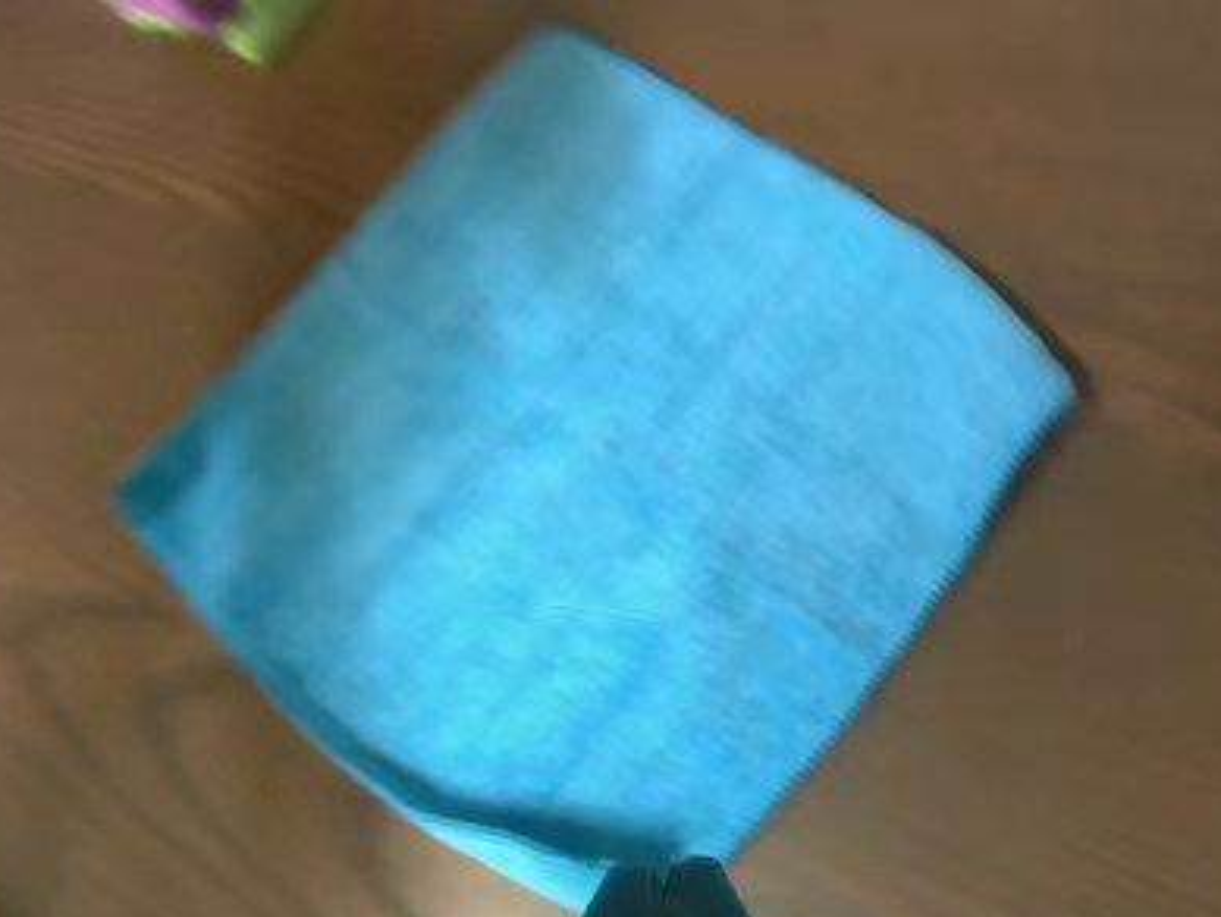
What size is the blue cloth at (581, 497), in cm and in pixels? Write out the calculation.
Real size ≈ 28.9 cm
Edge pixels: (343, 765), (853, 193)
Size in pixels = √((853 - 343)² + (765 - 193)²) = 766 px
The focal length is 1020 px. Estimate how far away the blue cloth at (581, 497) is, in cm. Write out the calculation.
Depth = focal length × real size / size in pixels = 1020 × 28.9 / 766 = 38.5 cm
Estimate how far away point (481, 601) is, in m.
0.386
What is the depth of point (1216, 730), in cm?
30.0
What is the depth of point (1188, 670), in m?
0.307
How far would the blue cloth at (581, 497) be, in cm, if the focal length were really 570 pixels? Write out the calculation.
Depth = focal length × real size / size in pixels = 570 × 28.9 / 766 = 21.5 cm
